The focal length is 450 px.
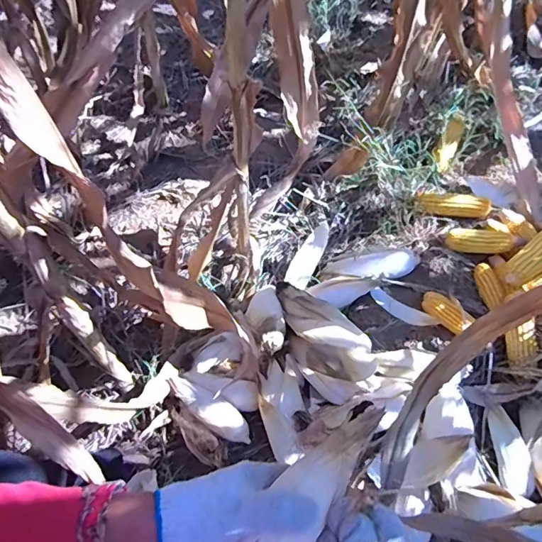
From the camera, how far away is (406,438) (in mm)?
607

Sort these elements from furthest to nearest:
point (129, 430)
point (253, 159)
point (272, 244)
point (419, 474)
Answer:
point (253, 159) → point (272, 244) → point (129, 430) → point (419, 474)

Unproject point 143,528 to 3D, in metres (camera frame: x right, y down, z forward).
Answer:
(-0.097, 0.195, 0.342)

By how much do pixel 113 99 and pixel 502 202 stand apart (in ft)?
3.536

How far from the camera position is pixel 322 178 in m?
1.184

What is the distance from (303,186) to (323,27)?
605 millimetres

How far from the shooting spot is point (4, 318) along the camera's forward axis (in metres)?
0.959

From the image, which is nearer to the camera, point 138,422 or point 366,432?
point 366,432

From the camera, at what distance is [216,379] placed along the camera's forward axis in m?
0.854

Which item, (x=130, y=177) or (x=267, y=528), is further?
(x=130, y=177)

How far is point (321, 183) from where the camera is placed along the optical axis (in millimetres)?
1179

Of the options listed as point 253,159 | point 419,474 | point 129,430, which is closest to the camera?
point 419,474

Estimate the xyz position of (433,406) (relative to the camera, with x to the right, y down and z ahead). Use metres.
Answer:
(0.290, 0.242, 0.806)

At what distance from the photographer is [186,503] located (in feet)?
1.139

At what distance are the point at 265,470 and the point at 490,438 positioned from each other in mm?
623

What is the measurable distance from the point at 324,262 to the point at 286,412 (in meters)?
0.394

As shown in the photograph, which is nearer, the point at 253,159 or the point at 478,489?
the point at 478,489

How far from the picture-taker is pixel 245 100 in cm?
63.3

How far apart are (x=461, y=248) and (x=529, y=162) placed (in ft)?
1.043

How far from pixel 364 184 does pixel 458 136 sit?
29.2 cm

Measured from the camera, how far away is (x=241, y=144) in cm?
69.5

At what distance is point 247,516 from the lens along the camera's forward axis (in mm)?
341

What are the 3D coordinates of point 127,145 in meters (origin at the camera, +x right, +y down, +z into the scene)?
(-0.392, -0.344, 1.229)
